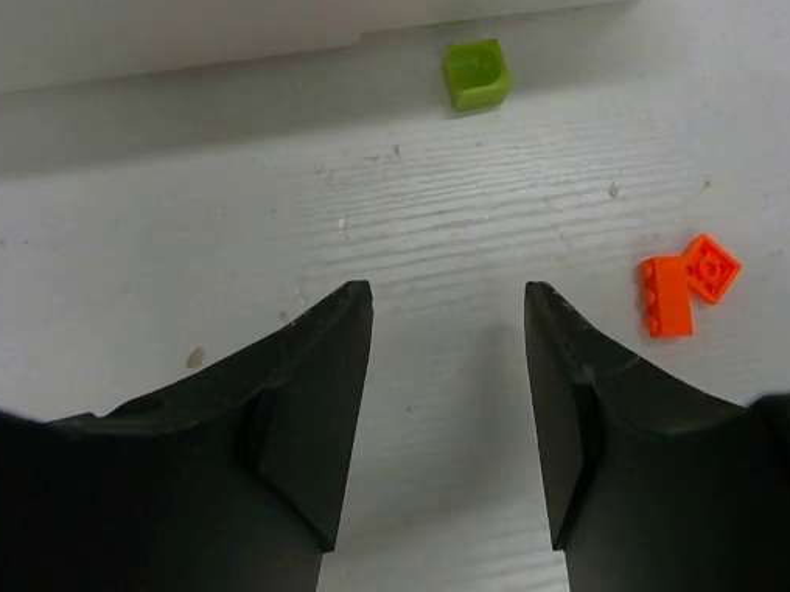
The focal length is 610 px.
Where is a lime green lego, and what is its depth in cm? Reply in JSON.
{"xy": [478, 75], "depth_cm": 18.1}
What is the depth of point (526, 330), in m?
0.167
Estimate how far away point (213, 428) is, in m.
0.062
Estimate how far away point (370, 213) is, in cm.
17.6
